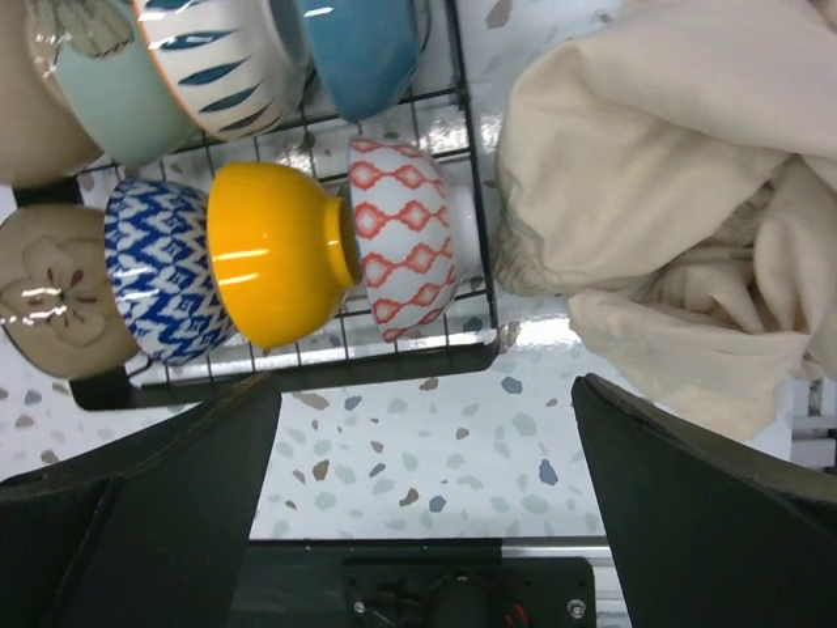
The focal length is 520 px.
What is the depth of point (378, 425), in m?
0.39
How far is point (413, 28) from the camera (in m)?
0.25
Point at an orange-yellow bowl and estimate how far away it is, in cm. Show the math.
Location: (283, 249)
Endpoints: (268, 164), (298, 339)
Apparent size = √((298 − 268)² + (339 − 164)²) = 178 px
True size ≈ 9.7 cm
Depth = focal length × true size / apparent size = 520 × 9.7 / 178 = 28.3 cm
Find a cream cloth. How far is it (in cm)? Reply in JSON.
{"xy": [667, 162], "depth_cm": 26.1}
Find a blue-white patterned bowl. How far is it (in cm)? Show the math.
Location: (170, 306)
Endpoints: (145, 181), (183, 362)
Apparent size = √((183 − 145)² + (362 − 181)²) = 185 px
True size ≈ 10.5 cm
Depth = focal length × true size / apparent size = 520 × 10.5 / 185 = 29.5 cm
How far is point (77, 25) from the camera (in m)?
0.24
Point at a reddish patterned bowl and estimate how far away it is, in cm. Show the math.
Location: (416, 232)
Endpoints: (402, 142), (430, 322)
Apparent size = √((430 − 402)² + (322 − 142)²) = 182 px
True size ≈ 9.3 cm
Depth = focal length × true size / apparent size = 520 × 9.3 / 182 = 26.6 cm
